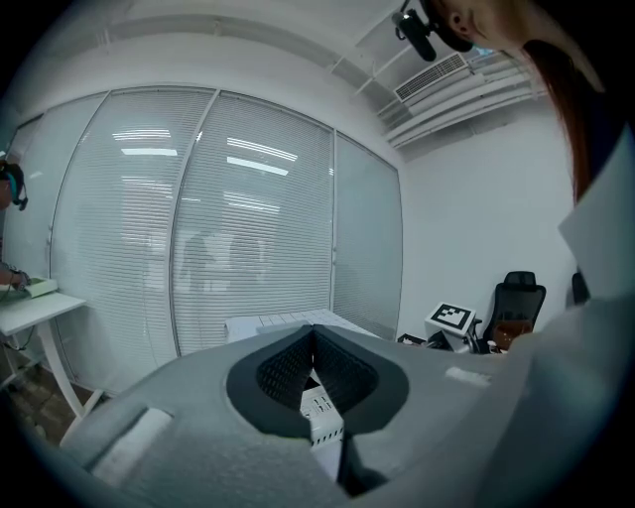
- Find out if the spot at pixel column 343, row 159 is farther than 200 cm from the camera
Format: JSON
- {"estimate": false}
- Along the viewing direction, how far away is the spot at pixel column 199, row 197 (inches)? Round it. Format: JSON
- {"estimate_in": 28}
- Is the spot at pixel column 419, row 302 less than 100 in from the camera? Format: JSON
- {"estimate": true}
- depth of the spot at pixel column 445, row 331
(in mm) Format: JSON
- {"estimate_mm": 156}
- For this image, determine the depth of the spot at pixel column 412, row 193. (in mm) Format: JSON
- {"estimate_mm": 1663}
